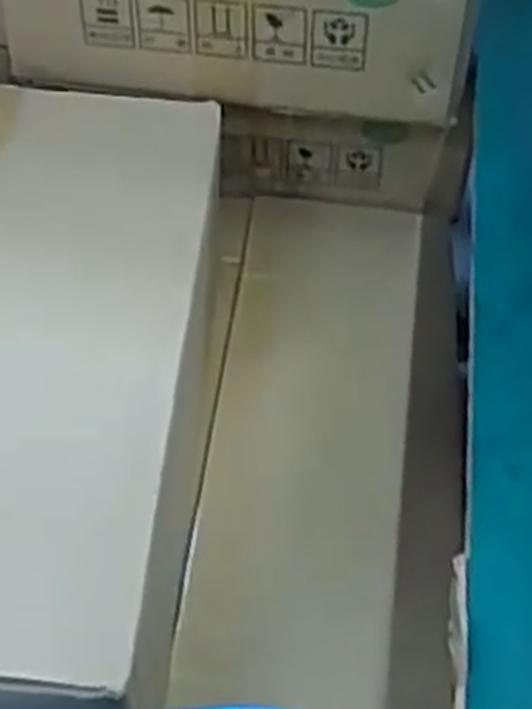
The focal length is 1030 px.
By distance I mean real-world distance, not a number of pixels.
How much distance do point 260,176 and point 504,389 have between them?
1.211ft

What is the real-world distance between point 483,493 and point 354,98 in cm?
31.2

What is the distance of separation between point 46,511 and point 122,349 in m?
0.108

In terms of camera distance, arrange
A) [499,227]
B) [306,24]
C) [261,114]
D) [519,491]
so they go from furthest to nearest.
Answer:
1. [261,114]
2. [306,24]
3. [499,227]
4. [519,491]

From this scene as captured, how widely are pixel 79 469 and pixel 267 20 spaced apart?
32.0cm

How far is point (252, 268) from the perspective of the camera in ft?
2.562

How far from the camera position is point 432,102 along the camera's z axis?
0.668 m

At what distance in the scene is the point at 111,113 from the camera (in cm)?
69.4

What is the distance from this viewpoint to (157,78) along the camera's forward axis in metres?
0.697

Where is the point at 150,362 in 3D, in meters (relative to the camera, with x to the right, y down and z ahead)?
(-0.062, 0.004, 0.558)

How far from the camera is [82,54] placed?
68.5cm

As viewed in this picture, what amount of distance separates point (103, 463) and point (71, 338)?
3.88 inches

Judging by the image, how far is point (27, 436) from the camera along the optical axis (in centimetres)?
52.7

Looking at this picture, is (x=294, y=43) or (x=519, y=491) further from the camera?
(x=294, y=43)

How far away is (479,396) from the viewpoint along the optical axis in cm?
50.6

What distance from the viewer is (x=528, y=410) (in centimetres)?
49.3

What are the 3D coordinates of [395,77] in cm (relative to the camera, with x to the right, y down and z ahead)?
(8.6, -18.2, 66.1)

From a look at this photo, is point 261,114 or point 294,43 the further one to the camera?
point 261,114

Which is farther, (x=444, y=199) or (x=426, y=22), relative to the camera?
(x=444, y=199)

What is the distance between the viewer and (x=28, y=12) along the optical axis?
0.672 m

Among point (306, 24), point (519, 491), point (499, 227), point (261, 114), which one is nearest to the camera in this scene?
point (519, 491)

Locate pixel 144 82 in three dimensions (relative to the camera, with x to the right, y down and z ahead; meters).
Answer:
(-0.085, -0.190, 0.700)

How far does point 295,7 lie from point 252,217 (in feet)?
0.708
